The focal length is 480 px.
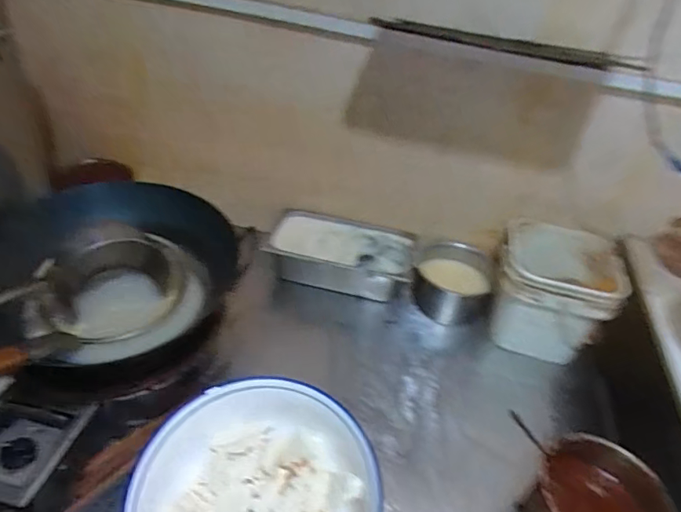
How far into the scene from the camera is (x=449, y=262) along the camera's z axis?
1.068 m

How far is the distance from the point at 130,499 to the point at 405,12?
87.1 cm

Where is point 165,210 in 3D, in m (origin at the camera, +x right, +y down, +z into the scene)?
(-0.322, -0.084, 0.880)

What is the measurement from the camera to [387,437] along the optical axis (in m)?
0.804

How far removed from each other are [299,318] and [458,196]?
0.436 meters

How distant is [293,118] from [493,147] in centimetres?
41.0

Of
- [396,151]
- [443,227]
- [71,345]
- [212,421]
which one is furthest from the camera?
[443,227]

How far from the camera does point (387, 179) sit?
104.4 centimetres

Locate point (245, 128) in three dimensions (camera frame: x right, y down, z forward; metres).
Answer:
(-0.219, -0.293, 1.103)

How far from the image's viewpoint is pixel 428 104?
903 millimetres

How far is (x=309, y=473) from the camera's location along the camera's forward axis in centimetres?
43.3

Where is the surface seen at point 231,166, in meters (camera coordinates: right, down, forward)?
(-0.267, -0.217, 1.171)

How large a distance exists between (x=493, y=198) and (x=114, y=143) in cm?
92.7

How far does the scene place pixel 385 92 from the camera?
35.54 inches

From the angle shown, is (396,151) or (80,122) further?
(80,122)

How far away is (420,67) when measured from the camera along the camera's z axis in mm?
861

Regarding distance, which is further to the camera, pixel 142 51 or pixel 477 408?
pixel 142 51

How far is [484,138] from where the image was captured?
920 mm

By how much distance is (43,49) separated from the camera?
108.6cm

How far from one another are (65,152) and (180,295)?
678mm

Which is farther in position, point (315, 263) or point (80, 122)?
point (80, 122)

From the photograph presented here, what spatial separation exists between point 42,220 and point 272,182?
19.41 inches

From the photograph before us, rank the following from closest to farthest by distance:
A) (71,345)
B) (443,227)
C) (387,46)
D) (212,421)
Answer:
(212,421) < (71,345) < (387,46) < (443,227)
